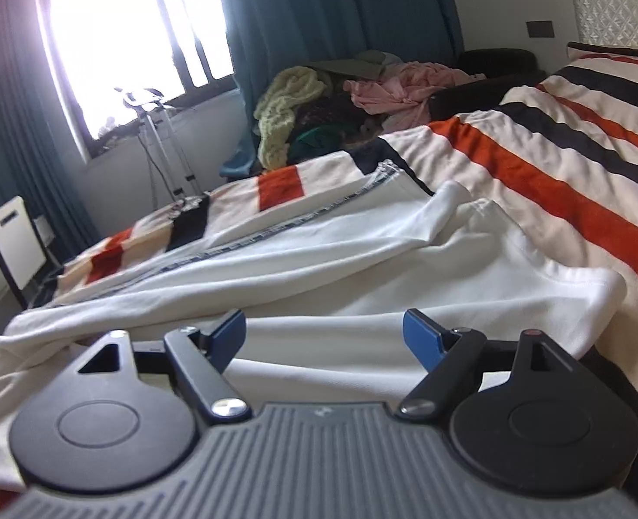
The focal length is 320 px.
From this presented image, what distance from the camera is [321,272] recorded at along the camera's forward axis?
0.343 m

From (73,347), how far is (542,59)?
195.5 cm

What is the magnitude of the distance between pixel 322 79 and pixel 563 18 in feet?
4.016

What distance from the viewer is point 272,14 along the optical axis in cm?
131.2

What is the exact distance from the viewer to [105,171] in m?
1.567

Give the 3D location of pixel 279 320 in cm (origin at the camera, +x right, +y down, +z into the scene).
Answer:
(-3.7, 5.7, 29.9)

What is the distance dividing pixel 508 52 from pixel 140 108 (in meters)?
1.882

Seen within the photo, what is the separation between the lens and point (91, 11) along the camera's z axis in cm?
116.6

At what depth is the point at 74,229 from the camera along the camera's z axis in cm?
155.1

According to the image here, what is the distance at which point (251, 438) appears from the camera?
51mm

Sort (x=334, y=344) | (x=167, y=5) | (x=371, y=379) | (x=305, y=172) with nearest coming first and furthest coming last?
(x=371, y=379) → (x=334, y=344) → (x=305, y=172) → (x=167, y=5)

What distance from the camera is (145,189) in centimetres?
167.2

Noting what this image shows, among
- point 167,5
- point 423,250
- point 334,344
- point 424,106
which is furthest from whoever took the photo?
point 167,5

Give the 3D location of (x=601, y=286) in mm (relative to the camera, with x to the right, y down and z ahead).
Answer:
(234, 28, 193)

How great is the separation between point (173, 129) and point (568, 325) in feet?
5.824

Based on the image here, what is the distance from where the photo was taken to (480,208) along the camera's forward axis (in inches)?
13.30

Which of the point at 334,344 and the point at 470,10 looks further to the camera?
the point at 470,10

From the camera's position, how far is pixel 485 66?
138.7 centimetres

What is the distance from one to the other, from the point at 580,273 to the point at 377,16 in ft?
5.960

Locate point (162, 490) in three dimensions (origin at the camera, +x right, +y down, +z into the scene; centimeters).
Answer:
(-2.4, 3.5, 3.6)

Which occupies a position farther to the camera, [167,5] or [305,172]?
[167,5]

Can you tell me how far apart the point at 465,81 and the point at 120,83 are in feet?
6.238

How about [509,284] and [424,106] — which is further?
[424,106]
